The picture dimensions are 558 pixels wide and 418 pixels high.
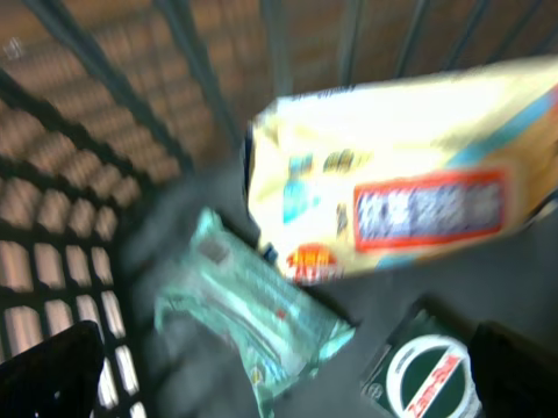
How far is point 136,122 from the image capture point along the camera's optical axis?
0.205 meters

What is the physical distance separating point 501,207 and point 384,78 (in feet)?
0.333

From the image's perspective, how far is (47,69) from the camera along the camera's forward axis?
0.494ft

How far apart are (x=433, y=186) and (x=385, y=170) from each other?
0.029 metres

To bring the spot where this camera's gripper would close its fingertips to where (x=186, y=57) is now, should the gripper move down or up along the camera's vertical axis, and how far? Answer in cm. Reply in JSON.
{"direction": "up", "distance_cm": 10.2}

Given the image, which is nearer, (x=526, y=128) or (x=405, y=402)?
(x=526, y=128)

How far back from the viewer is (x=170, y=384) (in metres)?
0.251

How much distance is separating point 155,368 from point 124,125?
0.158 metres

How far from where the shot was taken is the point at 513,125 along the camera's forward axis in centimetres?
19.1

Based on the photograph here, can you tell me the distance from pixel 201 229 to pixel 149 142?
0.226ft

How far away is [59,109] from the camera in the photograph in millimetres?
175

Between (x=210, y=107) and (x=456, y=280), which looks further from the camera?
(x=456, y=280)

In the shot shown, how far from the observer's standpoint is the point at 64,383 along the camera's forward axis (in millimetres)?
84

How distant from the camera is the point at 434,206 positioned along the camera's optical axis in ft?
0.720

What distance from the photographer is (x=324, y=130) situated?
220mm

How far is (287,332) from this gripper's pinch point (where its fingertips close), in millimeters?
138

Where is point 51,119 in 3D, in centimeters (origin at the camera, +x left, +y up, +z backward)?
(10.7, 4.2, -17.7)

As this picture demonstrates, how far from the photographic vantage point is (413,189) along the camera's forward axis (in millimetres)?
223

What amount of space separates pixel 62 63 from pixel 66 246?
10.7 cm

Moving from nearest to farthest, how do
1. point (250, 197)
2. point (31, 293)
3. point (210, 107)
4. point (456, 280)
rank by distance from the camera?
point (31, 293), point (210, 107), point (250, 197), point (456, 280)

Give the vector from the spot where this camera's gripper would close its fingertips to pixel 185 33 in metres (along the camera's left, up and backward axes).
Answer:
(0.039, 0.107, -0.061)

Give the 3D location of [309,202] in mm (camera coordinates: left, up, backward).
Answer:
(-20, 4, -240)

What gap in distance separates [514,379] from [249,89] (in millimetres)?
177

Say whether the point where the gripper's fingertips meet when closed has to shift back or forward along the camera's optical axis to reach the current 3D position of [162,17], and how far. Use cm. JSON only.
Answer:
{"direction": "forward", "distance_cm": 5.0}

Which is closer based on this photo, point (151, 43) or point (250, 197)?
point (151, 43)

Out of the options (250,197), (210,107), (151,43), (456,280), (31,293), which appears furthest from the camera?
(456,280)

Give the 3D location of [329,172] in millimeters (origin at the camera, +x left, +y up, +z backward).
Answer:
(-31, 23, -233)
